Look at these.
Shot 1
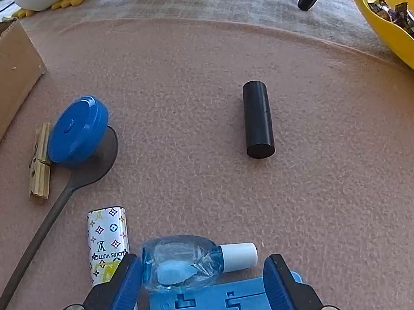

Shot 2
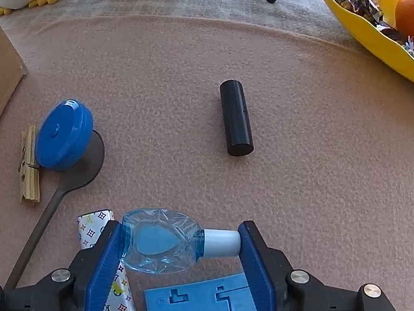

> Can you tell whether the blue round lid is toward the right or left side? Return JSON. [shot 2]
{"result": "left"}
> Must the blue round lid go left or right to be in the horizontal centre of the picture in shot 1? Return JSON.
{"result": "right"}
